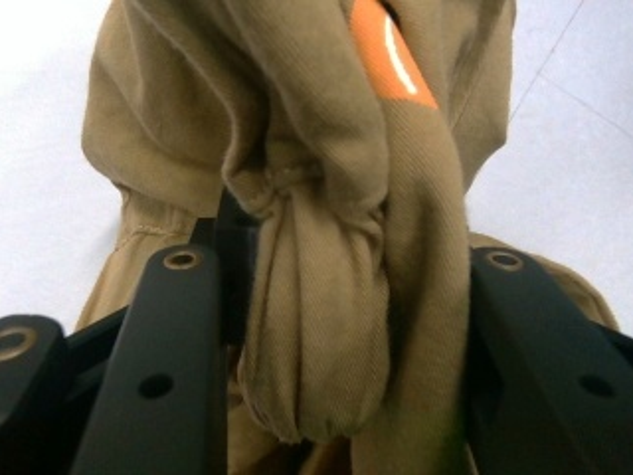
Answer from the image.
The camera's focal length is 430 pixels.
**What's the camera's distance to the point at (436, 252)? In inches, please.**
~2.8 in.

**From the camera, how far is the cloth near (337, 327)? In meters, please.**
~0.070 m.

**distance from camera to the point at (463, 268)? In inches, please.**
~2.9 in.

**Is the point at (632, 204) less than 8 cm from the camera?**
No.

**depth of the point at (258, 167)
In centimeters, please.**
~7.7 cm.

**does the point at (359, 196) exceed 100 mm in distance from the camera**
No.

